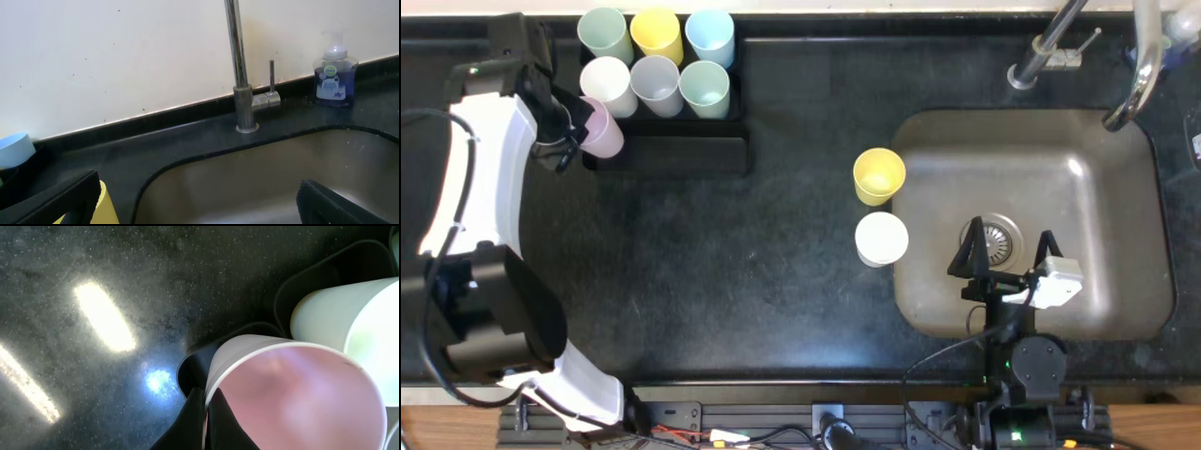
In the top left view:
> how far forward must the claw go to be level with the soap bottle at (x=335, y=78)
A: 31.2 cm
B: 14.3 cm
A: 31.2 cm
> How big is the sideways gap from the hand to the soap bottle at (x=335, y=78), and which way?
A: left: 26.0 cm
B: right: 26.0 cm
B: right: 26.0 cm
> How far across, left or right, is the faucet at (x=240, y=62) from the jaws?
A: right: 6.7 cm
B: left: 6.7 cm
A: right: 6.7 cm
> what's the forward distance to the faucet at (x=240, y=62) from the fingertips along the gripper's axis
A: 14.2 cm
B: 28.1 cm
B: 28.1 cm
